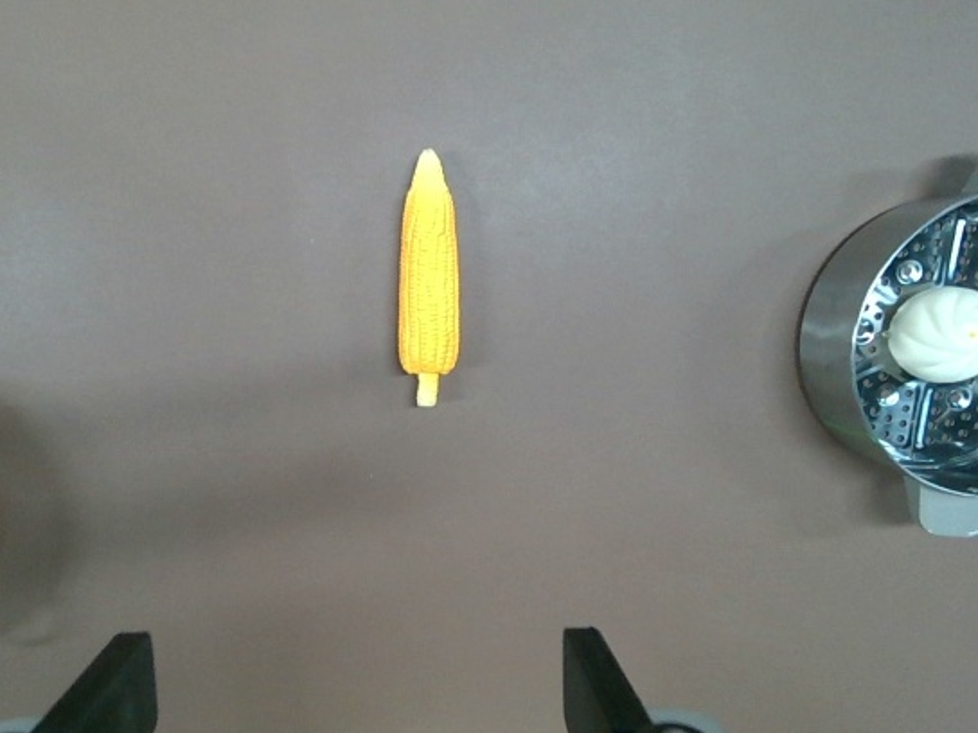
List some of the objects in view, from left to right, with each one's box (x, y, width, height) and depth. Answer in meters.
- yellow corn cob: [399, 149, 61, 259], 0.557 m
- silver metal pot: [798, 194, 180, 341], 0.532 m
- white egg: [886, 286, 92, 97], 0.552 m

